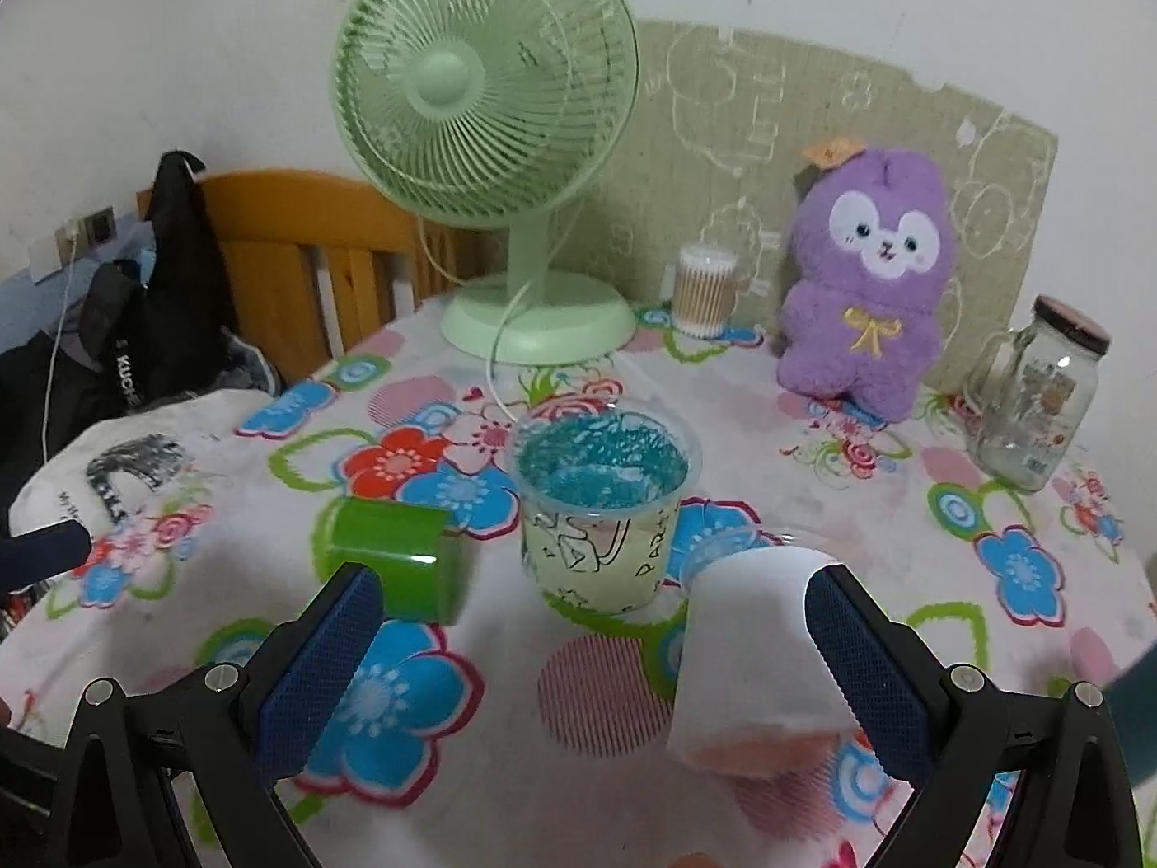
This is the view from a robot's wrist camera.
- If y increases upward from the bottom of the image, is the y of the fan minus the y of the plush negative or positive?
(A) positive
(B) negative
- (A)
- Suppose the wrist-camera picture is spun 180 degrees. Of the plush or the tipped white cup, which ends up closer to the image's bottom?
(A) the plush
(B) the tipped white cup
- (A)
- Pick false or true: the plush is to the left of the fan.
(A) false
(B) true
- (A)
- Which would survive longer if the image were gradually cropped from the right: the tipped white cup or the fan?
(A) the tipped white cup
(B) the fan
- (B)
